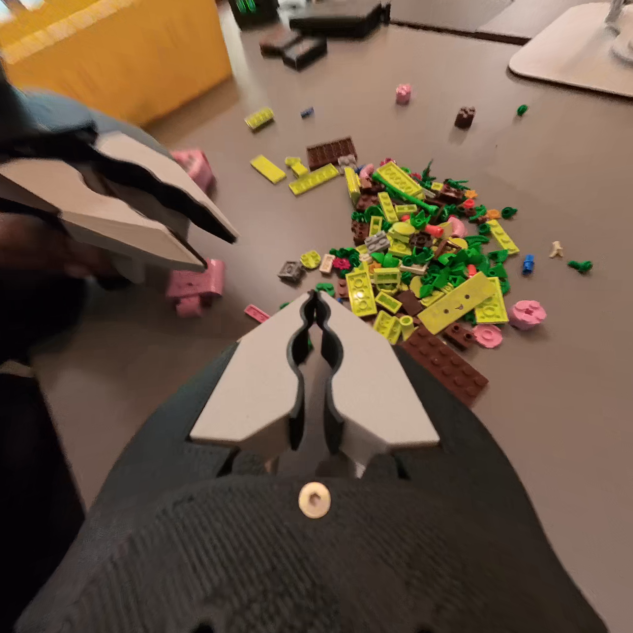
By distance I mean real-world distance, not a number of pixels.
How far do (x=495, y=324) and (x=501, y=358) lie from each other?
0.074ft

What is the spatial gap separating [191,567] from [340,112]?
0.382m

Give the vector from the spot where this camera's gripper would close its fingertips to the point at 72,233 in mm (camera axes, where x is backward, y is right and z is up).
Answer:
(23, -119, 26)

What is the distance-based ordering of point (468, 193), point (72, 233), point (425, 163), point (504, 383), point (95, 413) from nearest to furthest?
point (72, 233), point (504, 383), point (95, 413), point (468, 193), point (425, 163)

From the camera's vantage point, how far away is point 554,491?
0.126 meters

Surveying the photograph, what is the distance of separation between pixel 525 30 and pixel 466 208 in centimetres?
30.9

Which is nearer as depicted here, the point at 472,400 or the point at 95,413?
the point at 472,400

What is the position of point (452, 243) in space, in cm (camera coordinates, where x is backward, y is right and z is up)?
(-18.3, 9.4, 5.1)

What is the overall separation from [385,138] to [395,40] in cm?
21.5

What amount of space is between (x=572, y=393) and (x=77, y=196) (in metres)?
0.272

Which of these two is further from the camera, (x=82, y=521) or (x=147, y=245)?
(x=82, y=521)

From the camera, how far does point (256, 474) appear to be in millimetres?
57

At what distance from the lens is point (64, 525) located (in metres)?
0.169

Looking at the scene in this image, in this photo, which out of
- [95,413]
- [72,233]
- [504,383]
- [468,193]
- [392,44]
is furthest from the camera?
[392,44]

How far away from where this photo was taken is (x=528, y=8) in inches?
13.26

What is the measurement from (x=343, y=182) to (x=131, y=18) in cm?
30.8

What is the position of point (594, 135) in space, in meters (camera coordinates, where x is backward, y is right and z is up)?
(-0.224, 0.234, 0.153)

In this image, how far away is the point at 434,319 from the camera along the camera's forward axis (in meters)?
0.168

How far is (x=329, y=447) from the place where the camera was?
140 mm

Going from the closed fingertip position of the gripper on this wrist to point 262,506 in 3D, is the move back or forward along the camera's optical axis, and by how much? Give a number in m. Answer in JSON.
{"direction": "back", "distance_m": 0.104}

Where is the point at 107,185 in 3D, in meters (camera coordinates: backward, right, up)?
(-0.173, -0.136, 0.085)

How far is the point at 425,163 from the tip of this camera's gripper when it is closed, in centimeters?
18.5

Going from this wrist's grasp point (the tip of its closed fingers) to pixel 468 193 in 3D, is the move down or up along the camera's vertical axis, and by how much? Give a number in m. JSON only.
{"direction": "up", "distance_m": 0.085}

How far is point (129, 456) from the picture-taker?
60mm

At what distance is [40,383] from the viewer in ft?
0.681

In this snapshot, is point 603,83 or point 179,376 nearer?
point 179,376

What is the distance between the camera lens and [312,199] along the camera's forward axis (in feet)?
0.813
